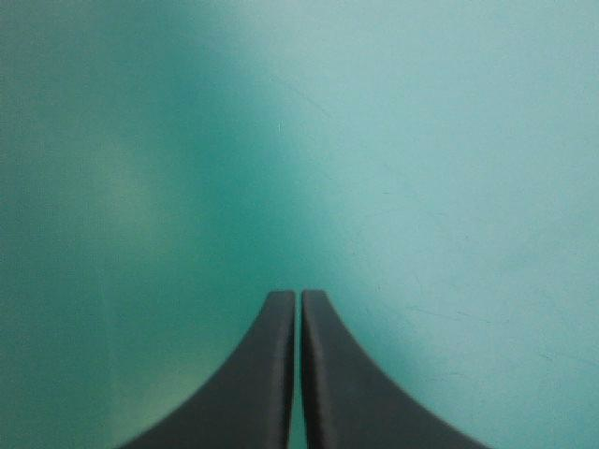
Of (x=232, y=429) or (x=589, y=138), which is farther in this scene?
(x=589, y=138)

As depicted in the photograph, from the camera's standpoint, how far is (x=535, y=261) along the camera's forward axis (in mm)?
331

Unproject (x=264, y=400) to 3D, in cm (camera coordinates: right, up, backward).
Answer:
(-0.5, -3.0, -7.0)

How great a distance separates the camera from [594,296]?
0.320 m

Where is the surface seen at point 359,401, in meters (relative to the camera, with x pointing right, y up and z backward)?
(0.010, -0.030, -0.070)

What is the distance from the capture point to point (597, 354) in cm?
31.3

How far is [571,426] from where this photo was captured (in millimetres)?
303

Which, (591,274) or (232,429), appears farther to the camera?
(591,274)

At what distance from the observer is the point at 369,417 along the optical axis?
0.065 metres

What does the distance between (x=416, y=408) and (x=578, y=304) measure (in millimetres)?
309

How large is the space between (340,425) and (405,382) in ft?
0.944

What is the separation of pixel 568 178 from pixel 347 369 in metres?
0.328

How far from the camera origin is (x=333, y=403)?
70mm

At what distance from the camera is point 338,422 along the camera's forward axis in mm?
65

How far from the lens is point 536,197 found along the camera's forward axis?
1.124 ft

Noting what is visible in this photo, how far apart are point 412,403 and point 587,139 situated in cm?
35.2

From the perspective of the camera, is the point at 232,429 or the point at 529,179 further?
the point at 529,179

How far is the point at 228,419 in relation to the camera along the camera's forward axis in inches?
2.56

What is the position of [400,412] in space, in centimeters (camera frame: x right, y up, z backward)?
(1.5, -3.0, -6.7)
